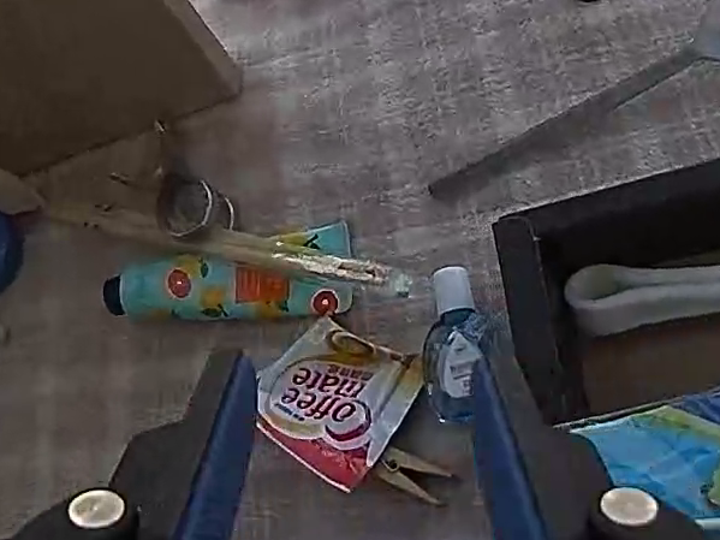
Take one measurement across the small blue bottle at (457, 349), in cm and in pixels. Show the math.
Real size ~ 5.3 cm
Edge pixels: (448, 421), (468, 273)
Apparent size = sqrt((468 - 448)**2 + (421 - 273)**2) = 149 px
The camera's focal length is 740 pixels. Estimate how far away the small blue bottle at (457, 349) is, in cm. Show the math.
Depth = focal length * real size / apparent size = 740 * 5.3 / 149 = 26.3 cm
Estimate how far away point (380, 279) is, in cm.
27.8
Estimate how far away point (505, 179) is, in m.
0.278
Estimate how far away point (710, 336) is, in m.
0.220
